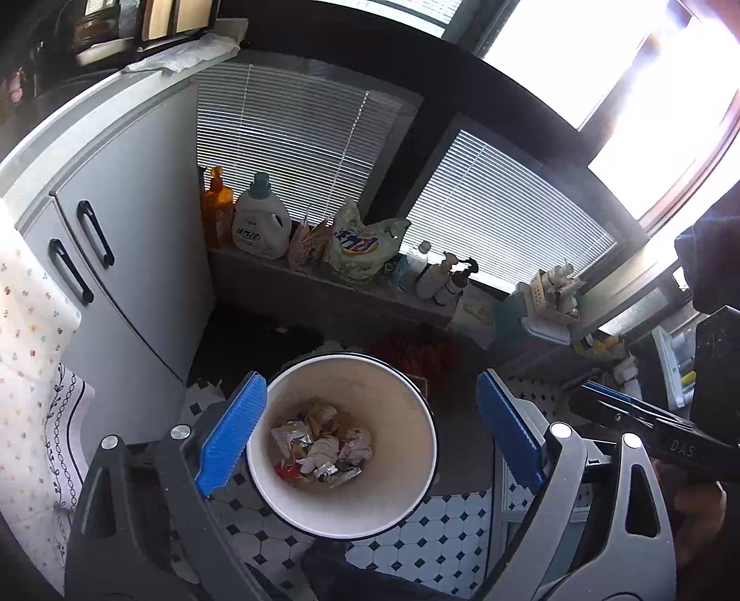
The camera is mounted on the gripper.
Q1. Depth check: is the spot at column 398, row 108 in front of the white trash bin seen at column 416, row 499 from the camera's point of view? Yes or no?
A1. No.

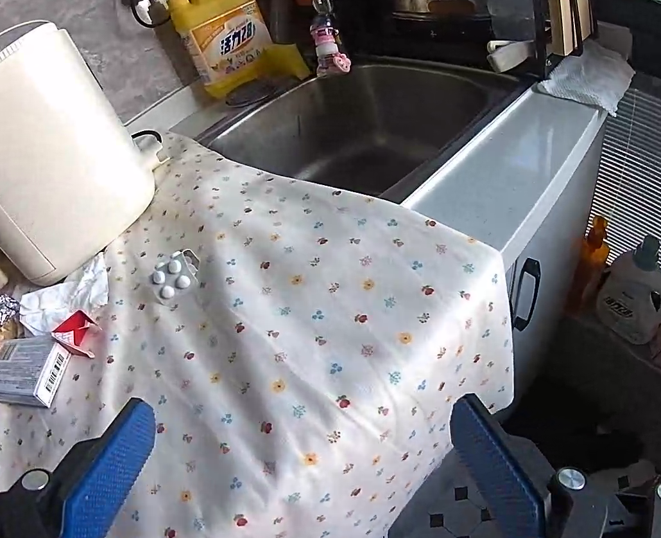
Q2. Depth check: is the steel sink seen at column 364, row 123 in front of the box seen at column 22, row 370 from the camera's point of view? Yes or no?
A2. No.

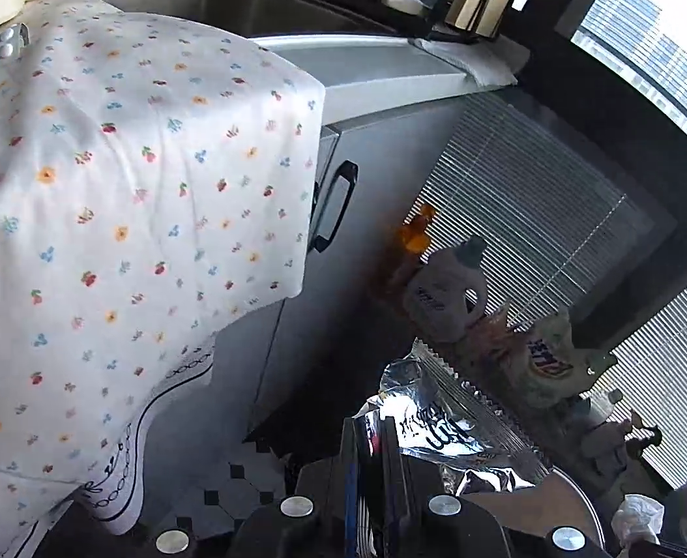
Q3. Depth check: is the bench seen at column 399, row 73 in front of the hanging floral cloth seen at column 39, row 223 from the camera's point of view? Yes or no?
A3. No.

